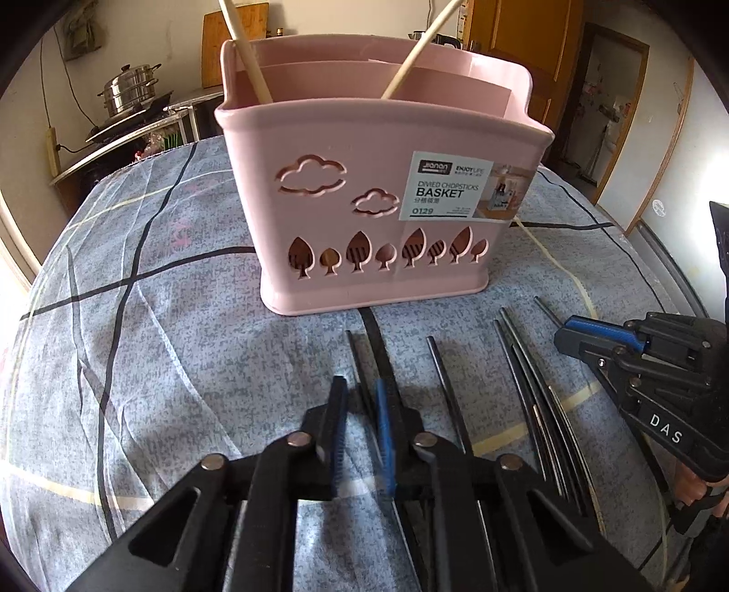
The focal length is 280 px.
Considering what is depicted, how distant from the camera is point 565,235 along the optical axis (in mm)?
218

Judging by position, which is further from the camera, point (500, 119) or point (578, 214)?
point (578, 214)

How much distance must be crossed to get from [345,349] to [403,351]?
0.096 ft

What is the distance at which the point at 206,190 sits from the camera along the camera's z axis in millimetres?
222

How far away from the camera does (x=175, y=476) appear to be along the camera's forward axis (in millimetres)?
90

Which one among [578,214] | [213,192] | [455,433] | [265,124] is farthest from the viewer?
[578,214]

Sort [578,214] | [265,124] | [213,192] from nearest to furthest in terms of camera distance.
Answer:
[265,124] → [213,192] → [578,214]

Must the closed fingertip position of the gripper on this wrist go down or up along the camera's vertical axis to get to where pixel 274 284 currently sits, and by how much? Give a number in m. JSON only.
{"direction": "up", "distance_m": 0.050}

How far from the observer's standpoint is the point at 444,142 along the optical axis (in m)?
0.09

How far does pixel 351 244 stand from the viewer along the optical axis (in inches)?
5.03

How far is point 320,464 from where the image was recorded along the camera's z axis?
73mm

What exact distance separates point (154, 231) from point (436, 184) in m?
0.22

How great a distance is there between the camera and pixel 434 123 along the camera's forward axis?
0.264 feet

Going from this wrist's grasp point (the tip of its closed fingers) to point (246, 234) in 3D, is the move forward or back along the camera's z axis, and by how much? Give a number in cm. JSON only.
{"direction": "forward", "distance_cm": 5.5}

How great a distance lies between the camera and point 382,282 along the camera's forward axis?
0.497ft

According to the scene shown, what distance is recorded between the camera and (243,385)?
0.12 metres

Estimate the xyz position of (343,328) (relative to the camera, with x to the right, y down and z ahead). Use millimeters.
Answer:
(-9, 8, 145)

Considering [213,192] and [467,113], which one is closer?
[467,113]

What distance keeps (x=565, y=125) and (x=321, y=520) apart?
347.5cm

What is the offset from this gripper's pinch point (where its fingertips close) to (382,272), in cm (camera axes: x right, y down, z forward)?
(1.2, -5.6, 1.5)

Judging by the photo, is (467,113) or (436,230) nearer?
(467,113)

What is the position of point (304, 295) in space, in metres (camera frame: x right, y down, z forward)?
(-0.030, -0.010, 0.147)

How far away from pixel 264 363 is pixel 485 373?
0.366ft

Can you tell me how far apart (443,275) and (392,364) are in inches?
2.42

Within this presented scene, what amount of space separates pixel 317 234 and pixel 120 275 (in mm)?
174

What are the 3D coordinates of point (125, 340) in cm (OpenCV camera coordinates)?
(-14.4, 1.7, 12.8)

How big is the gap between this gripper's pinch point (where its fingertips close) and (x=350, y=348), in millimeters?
20
